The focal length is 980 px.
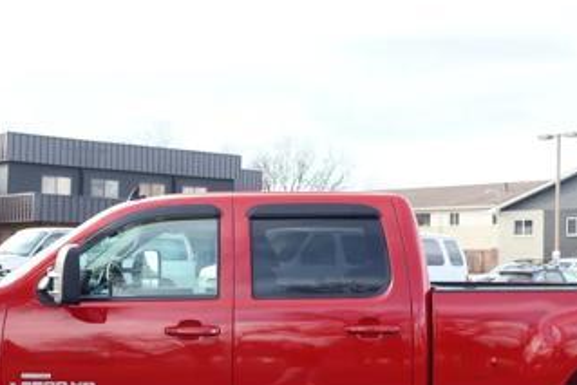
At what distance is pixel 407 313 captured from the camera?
541cm

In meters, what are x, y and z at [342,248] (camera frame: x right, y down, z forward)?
(0.31, 0.32, 5.64)

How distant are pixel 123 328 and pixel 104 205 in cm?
4565

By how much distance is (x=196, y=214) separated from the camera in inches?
226

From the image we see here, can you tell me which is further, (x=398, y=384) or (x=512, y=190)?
(x=512, y=190)

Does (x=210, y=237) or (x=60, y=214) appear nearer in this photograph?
(x=210, y=237)

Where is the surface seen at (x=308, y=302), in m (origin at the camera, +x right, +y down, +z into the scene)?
(0.11, 0.62, 5.47)

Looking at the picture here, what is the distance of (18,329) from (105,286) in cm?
53

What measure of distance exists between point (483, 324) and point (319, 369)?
943mm

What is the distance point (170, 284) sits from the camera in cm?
559

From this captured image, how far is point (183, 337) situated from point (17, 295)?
3.22 feet

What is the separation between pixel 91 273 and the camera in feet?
18.5

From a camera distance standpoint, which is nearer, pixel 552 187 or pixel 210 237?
pixel 210 237

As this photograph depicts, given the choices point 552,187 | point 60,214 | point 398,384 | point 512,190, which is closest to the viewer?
point 398,384

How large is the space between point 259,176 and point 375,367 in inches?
2219

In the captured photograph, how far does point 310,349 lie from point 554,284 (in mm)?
1476

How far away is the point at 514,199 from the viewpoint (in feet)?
204

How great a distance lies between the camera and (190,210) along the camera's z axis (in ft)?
18.9

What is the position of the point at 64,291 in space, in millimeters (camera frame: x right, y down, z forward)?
(-1227, 545, 5359)

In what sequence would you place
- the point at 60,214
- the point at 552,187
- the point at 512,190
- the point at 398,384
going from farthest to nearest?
the point at 512,190 → the point at 552,187 → the point at 60,214 → the point at 398,384

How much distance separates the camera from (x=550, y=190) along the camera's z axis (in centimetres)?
6089

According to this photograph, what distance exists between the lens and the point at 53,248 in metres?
5.67

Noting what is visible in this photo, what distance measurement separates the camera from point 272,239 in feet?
18.6
